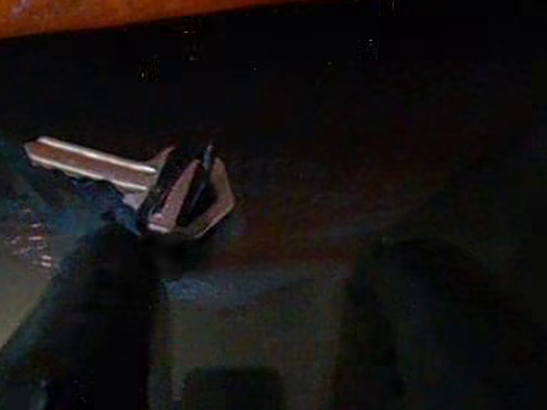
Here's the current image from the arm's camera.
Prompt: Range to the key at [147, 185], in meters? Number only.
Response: 0.119

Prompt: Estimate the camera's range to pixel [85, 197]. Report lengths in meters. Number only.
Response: 0.121

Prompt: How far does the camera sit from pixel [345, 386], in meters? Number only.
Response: 0.117

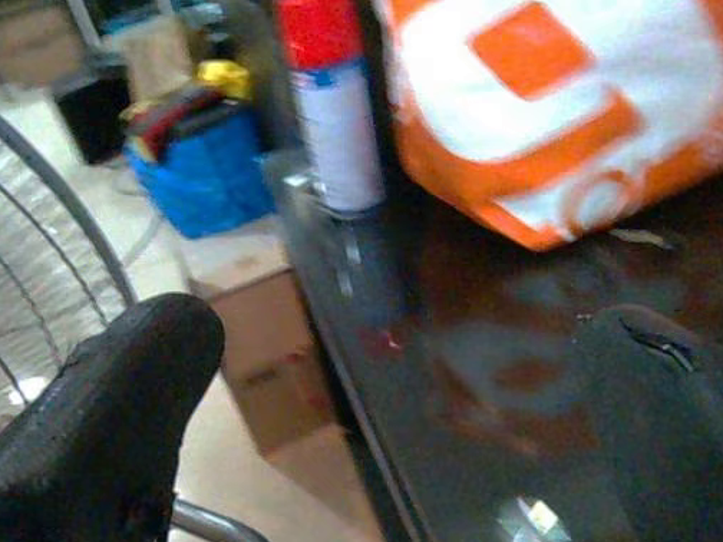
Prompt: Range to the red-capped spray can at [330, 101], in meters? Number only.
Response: 0.484

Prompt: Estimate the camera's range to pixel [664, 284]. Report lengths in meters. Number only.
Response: 0.411

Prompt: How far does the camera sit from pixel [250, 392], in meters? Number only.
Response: 0.952

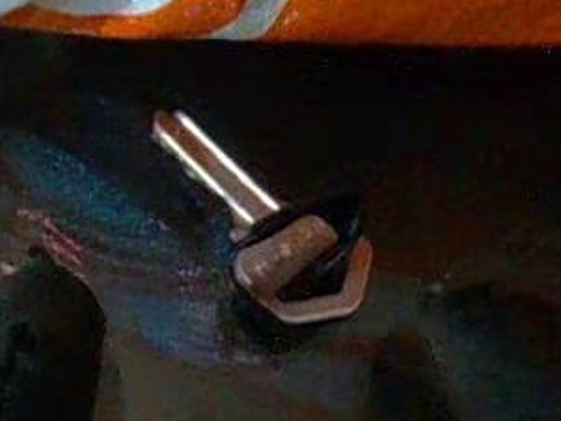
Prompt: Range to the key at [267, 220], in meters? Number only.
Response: 0.124

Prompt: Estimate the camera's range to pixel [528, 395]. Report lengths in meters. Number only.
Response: 0.078

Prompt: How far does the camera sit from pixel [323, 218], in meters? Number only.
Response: 0.122

